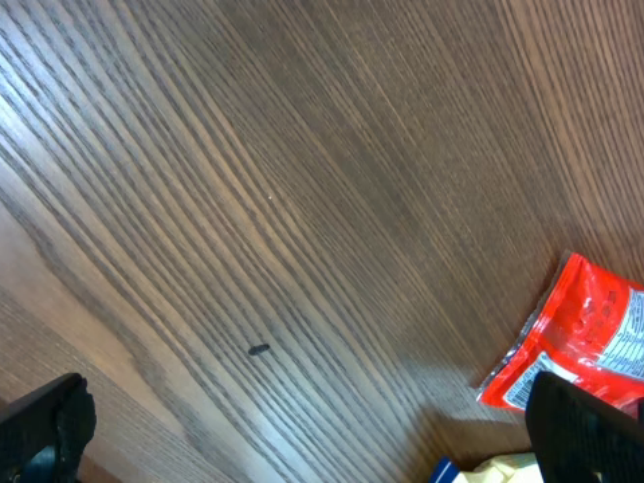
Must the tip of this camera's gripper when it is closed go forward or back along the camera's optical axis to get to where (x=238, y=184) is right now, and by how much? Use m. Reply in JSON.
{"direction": "forward", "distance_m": 0.111}

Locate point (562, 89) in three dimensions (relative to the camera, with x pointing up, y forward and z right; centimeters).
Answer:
(6.9, 19.8, 10.9)

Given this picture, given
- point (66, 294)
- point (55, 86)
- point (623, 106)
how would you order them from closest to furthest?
point (55, 86) < point (623, 106) < point (66, 294)

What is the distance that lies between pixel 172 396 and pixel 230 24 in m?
0.208

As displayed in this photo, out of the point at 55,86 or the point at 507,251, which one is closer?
the point at 55,86

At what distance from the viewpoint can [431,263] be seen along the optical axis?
232 millimetres

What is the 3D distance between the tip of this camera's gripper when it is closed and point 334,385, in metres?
0.179

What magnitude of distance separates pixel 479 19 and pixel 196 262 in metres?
0.171

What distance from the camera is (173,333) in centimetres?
24.1

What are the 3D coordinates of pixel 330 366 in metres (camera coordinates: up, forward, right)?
(-0.075, 0.259, 0.005)

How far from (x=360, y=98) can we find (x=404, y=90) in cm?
2.0

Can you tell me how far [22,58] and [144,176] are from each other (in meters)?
0.066

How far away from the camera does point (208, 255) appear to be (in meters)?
0.221

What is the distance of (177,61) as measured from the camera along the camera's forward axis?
0.181 metres

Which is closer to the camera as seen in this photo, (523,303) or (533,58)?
(533,58)

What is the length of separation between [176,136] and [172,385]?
0.150 meters

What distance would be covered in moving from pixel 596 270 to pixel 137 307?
0.813 feet

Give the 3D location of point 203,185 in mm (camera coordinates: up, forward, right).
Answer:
(26, 205, -56)

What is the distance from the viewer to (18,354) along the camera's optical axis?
0.240 m

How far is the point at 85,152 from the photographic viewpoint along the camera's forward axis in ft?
0.637

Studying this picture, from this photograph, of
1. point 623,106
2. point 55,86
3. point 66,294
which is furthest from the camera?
point 66,294

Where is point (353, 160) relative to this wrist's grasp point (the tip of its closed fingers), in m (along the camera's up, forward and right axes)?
(0.072, 0.110, 0.018)

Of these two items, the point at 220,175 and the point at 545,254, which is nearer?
the point at 220,175

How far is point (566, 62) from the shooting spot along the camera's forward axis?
0.632 feet

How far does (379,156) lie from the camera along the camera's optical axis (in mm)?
205

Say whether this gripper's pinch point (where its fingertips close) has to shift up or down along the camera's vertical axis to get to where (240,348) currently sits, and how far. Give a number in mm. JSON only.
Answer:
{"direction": "down", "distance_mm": 27}

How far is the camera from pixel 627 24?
0.616ft
